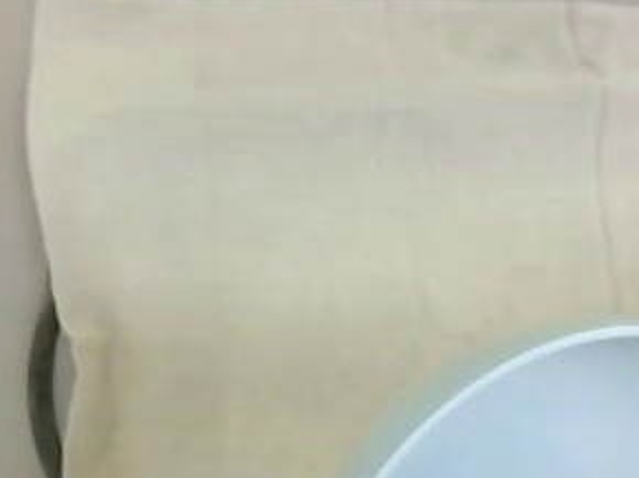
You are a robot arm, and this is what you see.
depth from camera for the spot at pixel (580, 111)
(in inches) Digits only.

18.0

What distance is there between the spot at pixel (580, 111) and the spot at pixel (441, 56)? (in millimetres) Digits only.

89

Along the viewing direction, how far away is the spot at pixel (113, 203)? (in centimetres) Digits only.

39.8

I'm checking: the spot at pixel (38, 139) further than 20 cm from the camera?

yes

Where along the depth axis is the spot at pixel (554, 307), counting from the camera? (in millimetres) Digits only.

438

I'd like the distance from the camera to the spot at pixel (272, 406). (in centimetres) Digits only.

39.8

